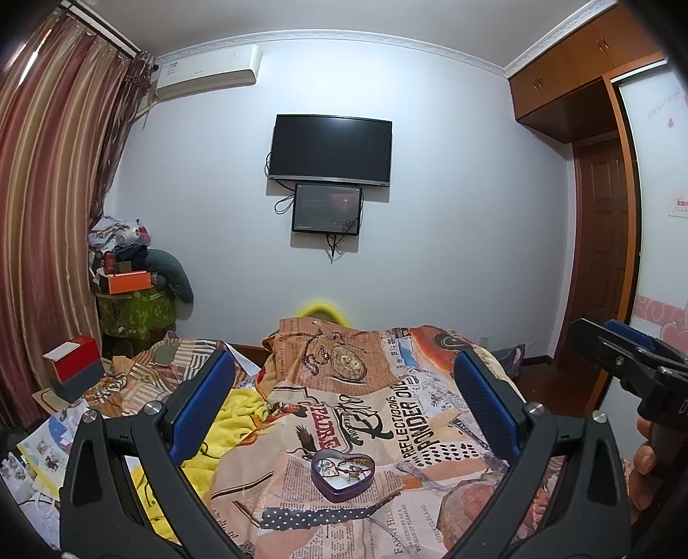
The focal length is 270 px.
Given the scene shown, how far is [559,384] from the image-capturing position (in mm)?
1527

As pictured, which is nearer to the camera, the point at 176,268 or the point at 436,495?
the point at 436,495

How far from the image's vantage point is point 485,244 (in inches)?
66.01

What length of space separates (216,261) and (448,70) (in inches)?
87.38

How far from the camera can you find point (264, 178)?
5.043 ft

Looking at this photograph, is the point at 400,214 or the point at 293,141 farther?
the point at 400,214

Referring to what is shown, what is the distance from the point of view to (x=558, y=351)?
1726mm

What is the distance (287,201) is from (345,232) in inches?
16.27

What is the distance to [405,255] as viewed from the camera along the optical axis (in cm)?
165.8

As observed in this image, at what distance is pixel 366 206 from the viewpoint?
1.60 metres

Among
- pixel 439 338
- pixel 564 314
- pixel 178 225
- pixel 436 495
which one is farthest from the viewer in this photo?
pixel 564 314

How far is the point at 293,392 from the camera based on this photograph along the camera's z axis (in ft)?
2.14

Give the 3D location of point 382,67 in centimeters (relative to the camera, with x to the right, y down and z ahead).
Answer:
(26.7, -150.4, 144.0)

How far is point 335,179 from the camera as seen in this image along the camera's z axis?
4.886 feet

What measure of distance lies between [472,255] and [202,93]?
232.0 cm

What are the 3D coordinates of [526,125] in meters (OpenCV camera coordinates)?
(1.516, -1.266, 1.539)

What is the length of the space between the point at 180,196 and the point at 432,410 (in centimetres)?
187.1

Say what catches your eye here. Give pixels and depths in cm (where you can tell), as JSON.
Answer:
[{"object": "wardrobe", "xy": [566, 68]}, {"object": "purple heart-shaped tin", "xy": [343, 475], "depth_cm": 32.3}, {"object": "yellow cloth", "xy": [232, 430], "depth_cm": 47.5}, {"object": "printed bedspread", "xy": [387, 413], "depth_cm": 51.2}]
